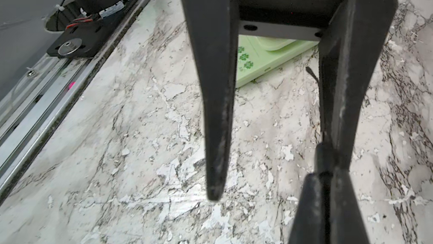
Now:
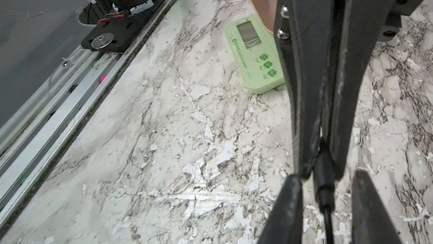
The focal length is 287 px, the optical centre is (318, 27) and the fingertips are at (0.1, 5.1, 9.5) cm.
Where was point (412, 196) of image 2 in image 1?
[397, 178]
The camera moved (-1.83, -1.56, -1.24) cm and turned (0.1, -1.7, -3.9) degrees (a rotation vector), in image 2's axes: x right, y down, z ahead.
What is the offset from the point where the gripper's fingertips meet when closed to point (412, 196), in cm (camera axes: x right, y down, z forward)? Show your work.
Match in image 1: (397, 178)
Lens distortion: small
Corrected for the turn = (397, 178) rotated by (-0.1, 1.7, 3.9) degrees = (396, 185)
Shift in x = 396 - 412 = -16 px
Pixels from centre = 396 - 318 = 78 px
Depth = (focal length × move right - pixels from centre × move ahead) / shift = (287 × (-1.83) - 78 × (-1.24)) / (-16) = (-525.21 - (-96.72)) / (-16) = -428.49 / (-16) = 26.8 cm
Right of the camera ≈ 8.8 cm
Down from the camera ≈ 14.7 cm
Offset = (right, down, depth) - fingertips = (8.8, 14.7, 26.8) - (0.1, 5.1, 9.5) = (8.7, 9.6, 17.3) cm
Would closing now pinch that exact spot? no
